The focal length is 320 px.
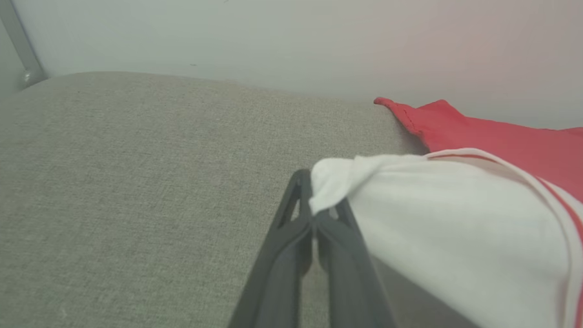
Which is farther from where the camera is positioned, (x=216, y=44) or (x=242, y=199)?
(x=216, y=44)

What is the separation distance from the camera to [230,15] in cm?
47.2

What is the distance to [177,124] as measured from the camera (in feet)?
0.974

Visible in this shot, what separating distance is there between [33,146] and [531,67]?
61.5 cm

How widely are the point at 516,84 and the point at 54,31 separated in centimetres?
75.3

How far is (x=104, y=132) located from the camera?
0.285 m

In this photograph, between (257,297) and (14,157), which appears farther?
(14,157)

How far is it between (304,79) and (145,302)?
0.415m

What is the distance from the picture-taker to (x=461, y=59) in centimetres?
45.3

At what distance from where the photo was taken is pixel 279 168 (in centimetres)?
25.5

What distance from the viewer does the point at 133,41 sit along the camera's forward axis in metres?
0.527

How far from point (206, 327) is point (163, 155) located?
0.144 metres

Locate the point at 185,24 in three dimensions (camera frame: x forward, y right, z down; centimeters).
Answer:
(49.4, -16.0, -21.2)

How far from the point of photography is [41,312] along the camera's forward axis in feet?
0.566

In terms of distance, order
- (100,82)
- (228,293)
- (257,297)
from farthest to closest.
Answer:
(100,82)
(228,293)
(257,297)

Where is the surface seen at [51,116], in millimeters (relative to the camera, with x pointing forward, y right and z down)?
(304, -215, -43)

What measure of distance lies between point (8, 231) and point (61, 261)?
47 millimetres

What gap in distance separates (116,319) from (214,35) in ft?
1.411

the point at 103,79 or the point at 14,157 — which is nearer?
the point at 14,157

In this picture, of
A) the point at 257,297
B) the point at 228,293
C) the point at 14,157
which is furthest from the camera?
the point at 14,157

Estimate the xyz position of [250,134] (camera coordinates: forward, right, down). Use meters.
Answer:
(0.291, -0.037, -0.027)

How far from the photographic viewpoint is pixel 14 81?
21.52 inches

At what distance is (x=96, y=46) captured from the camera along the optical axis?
1.791ft
